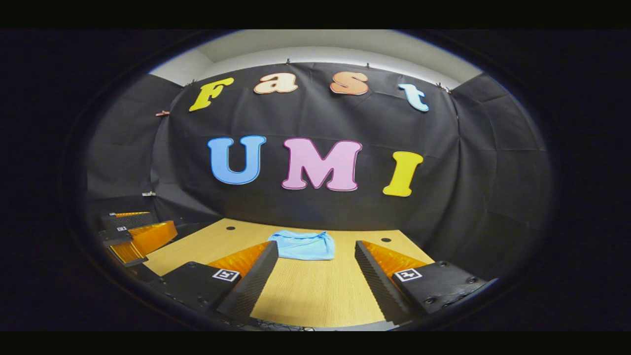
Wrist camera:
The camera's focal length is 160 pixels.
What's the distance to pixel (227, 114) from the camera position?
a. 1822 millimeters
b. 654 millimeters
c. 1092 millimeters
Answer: b
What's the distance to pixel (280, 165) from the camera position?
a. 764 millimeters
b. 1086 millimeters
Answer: a
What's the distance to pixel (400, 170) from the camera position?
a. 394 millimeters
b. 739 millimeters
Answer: b
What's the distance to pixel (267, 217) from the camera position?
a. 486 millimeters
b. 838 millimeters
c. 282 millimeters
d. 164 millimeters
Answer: b
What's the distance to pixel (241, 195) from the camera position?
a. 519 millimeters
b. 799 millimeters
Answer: b
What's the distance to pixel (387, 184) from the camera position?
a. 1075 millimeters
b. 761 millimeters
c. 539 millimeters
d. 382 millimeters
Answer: b
